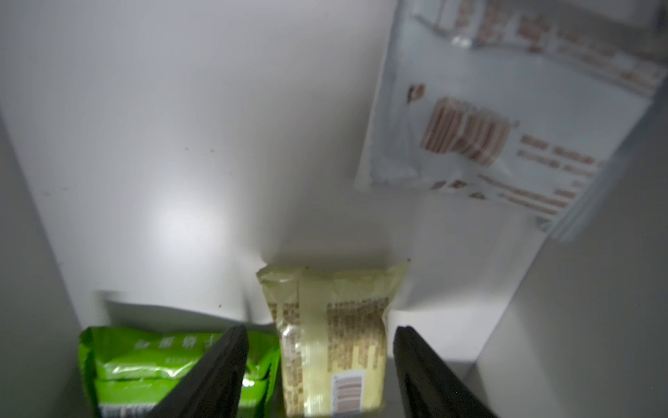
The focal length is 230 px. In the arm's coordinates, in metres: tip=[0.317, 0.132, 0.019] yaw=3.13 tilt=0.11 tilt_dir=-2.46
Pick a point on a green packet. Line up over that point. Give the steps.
Green packet: at (145, 358)
Where the gripper would land: (325, 338)
Offset right in the image ≈ -0.069 m
Offset up in the image ≈ -0.002 m
Image right, in the arm's axes = (cos(yaw), sin(yaw)) = (cos(3.13), sin(3.13)) = (-1.000, 0.012)
Image up, in the arm's axes = (-sin(yaw), cos(yaw)) = (-0.012, -1.000)
Move = offset right * image right + offset up * image up = -0.069 * (-1.000, 0.012) + (-0.002) * (-0.012, -1.000) = (0.069, 0.001) m
New position = tip + move = (0.317, 0.132) + (0.069, 0.001) = (0.386, 0.133) m
Length of the move = sqrt(0.069^2 + 0.001^2) = 0.069 m
Lined up before moving (within 0.02 m)? 0.069 >= 0.02, so no
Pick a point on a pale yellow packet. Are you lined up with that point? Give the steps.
Pale yellow packet: at (336, 288)
Where the gripper would land: (325, 338)
Offset right in the image ≈ 0.003 m
Offset up in the image ≈ 0.027 m
Image right, in the arm's axes = (cos(yaw), sin(yaw)) = (cos(3.13), sin(3.13)) = (-1.000, 0.012)
Image up, in the arm's axes = (-sin(yaw), cos(yaw)) = (-0.012, -1.000)
Move = offset right * image right + offset up * image up = 0.003 * (-1.000, 0.012) + 0.027 * (-0.012, -1.000) = (-0.003, -0.027) m
New position = tip + move = (0.317, 0.132) + (-0.003, -0.027) = (0.314, 0.105) m
Length of the move = sqrt((-0.003)^2 + (-0.027)^2) = 0.027 m
Lined up (within 0.02 m)? 0.027 >= 0.02, so no
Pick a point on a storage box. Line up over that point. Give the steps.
Storage box: at (180, 145)
Where the gripper would land: (325, 338)
Offset right in the image ≈ -0.045 m
Offset up in the image ≈ 0.070 m
Image right, in the arm's axes = (cos(yaw), sin(yaw)) = (cos(3.13), sin(3.13)) = (-1.000, 0.012)
Image up, in the arm's axes = (-sin(yaw), cos(yaw)) = (-0.012, -1.000)
Move = offset right * image right + offset up * image up = -0.045 * (-1.000, 0.012) + 0.070 * (-0.012, -1.000) = (0.044, -0.071) m
New position = tip + move = (0.317, 0.132) + (0.044, -0.071) = (0.361, 0.061) m
Length of the move = sqrt(0.044^2 + (-0.071)^2) = 0.084 m
Lined up before moving (within 0.02 m)? 0.084 >= 0.02, so no
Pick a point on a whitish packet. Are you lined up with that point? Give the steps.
Whitish packet: at (487, 127)
Where the gripper would land: (325, 338)
Offset right in the image ≈ 0.039 m
Offset up in the image ≈ 0.077 m
Image right, in the arm's axes = (cos(yaw), sin(yaw)) = (cos(3.13), sin(3.13)) = (-1.000, 0.012)
Image up, in the arm's axes = (-sin(yaw), cos(yaw)) = (-0.012, -1.000)
Move = offset right * image right + offset up * image up = 0.039 * (-1.000, 0.012) + 0.077 * (-0.012, -1.000) = (-0.040, -0.077) m
New position = tip + move = (0.317, 0.132) + (-0.040, -0.077) = (0.277, 0.055) m
Length of the move = sqrt((-0.040)^2 + (-0.077)^2) = 0.087 m
Lined up (within 0.02 m)? 0.087 >= 0.02, so no
